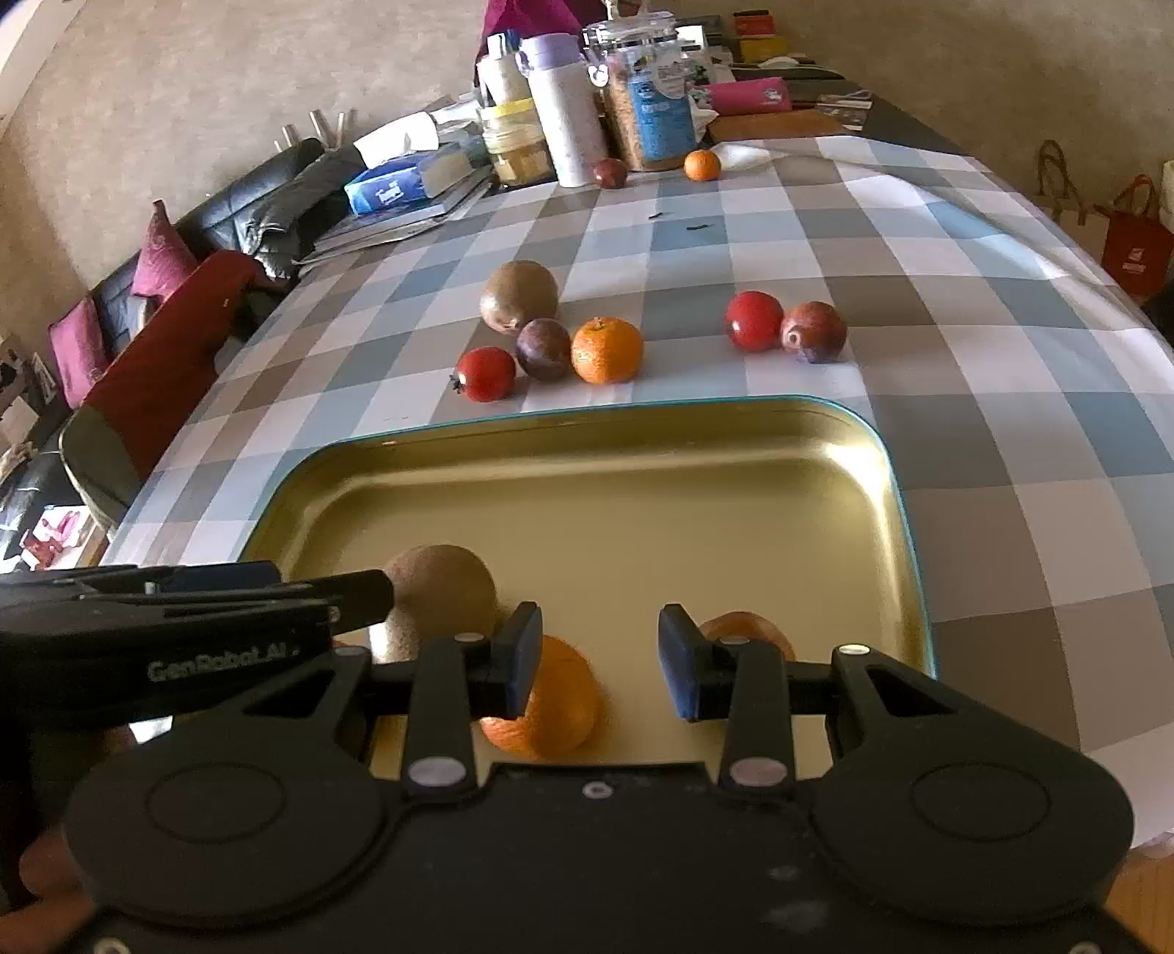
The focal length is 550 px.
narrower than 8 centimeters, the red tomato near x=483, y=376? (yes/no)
Yes

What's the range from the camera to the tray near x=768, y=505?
Approximately 22.8 centimeters

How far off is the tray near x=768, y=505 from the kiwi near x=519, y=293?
Approximately 21.3 centimeters

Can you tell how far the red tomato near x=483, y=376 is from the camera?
Approximately 30.8 centimeters

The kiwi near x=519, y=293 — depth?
Approximately 33.9 centimeters

